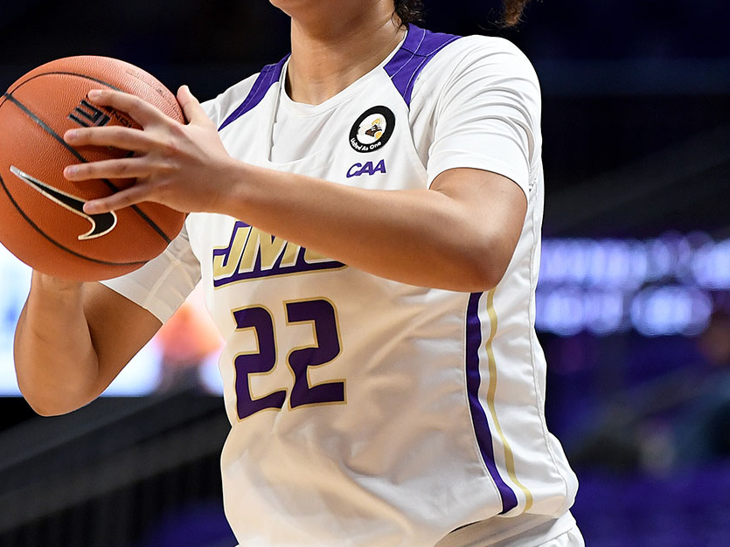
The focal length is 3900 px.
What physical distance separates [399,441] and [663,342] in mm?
18287

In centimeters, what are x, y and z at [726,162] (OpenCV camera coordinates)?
(236, -72, 2543)

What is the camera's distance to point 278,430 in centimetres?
612

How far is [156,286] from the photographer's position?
6863 mm

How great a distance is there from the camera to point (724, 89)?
25908mm

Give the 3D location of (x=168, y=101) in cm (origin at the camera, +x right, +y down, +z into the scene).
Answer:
(-30, -26, 590)

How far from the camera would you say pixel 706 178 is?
83.6ft

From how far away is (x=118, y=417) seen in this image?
2406cm

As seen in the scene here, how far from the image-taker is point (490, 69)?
618 centimetres

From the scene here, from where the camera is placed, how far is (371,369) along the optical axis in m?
6.01

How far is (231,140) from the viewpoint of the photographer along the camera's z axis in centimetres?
673

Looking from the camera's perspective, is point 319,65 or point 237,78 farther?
point 237,78

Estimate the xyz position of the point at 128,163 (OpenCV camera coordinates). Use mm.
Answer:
(-313, -145, 5148)

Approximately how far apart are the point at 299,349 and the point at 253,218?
2.76 feet

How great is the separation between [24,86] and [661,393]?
16421 mm

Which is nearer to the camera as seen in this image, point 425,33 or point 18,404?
point 425,33

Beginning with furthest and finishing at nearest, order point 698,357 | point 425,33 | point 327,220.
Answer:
point 698,357 > point 425,33 > point 327,220

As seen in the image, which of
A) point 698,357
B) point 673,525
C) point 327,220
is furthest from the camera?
point 698,357

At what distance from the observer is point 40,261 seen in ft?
19.5

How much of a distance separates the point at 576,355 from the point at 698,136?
1.96 meters

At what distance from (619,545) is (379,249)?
1296cm

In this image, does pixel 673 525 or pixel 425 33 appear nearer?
pixel 425 33

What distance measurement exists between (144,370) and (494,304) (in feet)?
66.6
